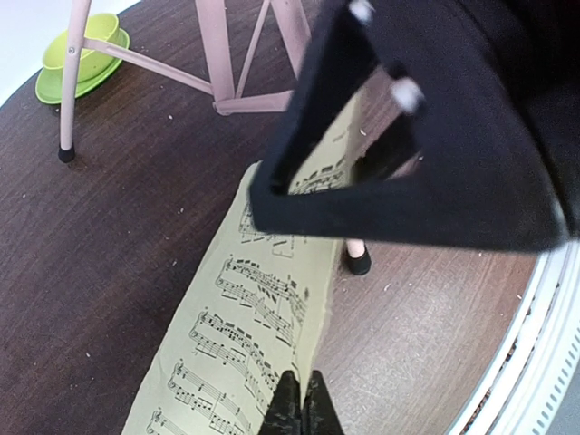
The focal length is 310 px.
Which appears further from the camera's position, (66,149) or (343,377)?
(66,149)

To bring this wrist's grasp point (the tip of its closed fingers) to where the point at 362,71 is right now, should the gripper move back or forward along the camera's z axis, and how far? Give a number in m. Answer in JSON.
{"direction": "back", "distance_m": 0.030}

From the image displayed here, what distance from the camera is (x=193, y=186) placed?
27.2cm

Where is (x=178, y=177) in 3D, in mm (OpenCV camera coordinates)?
(-114, -47, 274)

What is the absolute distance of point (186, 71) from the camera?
322 millimetres

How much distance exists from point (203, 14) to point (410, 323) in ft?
0.95

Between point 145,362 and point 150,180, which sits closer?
point 145,362

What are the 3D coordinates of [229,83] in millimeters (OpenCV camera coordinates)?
(-58, -122, 237)

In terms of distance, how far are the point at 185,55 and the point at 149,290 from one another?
0.949ft

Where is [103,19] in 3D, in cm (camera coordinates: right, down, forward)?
(-26.2, -28.0, 28.9)

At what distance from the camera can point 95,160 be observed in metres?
0.27

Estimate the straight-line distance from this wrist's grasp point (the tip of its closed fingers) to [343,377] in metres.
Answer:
0.15

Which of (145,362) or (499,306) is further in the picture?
(499,306)

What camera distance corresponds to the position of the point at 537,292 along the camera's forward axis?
262mm

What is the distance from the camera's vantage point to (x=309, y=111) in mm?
67

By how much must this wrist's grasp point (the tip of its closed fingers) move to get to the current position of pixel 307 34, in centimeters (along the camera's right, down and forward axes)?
(0.4, -14.3, 3.1)

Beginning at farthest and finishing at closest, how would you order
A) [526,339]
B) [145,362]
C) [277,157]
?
[526,339], [145,362], [277,157]

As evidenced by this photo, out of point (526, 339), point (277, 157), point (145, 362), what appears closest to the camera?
point (277, 157)

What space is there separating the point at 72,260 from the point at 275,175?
26.8cm

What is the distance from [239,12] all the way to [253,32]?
6.2cm

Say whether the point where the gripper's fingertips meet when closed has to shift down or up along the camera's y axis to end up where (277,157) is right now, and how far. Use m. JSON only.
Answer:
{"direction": "up", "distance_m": 0.071}

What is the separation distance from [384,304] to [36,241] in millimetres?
352

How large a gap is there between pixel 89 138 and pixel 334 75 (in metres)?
0.34

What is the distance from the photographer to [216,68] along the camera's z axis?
0.701ft

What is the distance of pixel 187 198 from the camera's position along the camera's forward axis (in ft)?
0.88

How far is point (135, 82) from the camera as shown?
313 millimetres

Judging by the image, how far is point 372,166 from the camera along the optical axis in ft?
0.35
